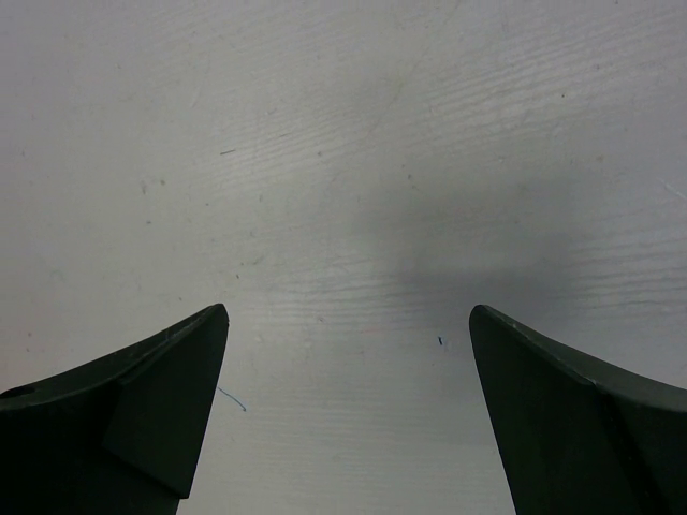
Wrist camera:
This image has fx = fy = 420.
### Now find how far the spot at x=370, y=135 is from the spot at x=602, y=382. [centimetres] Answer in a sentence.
It comes to 14.0 cm.

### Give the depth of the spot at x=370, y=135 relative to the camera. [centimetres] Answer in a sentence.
It's 18.7 cm away.

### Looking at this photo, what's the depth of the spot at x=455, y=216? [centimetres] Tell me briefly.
About 18.2 cm from the camera.

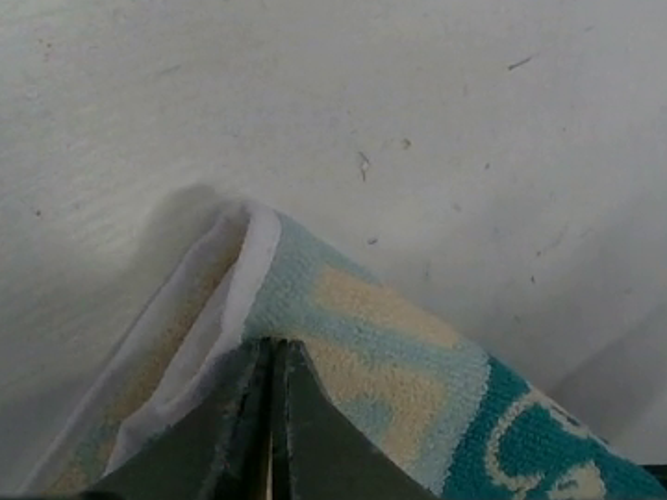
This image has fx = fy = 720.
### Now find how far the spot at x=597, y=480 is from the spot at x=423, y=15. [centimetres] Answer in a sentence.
It comes to 12.3 cm.

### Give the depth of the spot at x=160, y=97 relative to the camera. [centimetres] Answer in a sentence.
It's 15.0 cm away.

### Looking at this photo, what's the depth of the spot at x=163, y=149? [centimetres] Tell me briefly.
About 15.2 cm from the camera.

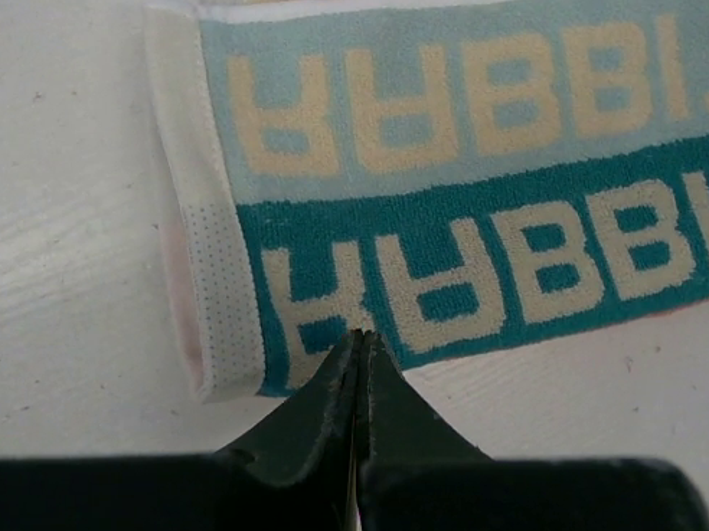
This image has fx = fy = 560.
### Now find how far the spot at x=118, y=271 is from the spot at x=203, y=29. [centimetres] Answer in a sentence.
It comes to 8.3 cm.

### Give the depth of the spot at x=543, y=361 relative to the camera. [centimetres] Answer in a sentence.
It's 22.0 cm away.

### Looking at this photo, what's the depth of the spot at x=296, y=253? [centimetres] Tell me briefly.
About 17.6 cm from the camera.

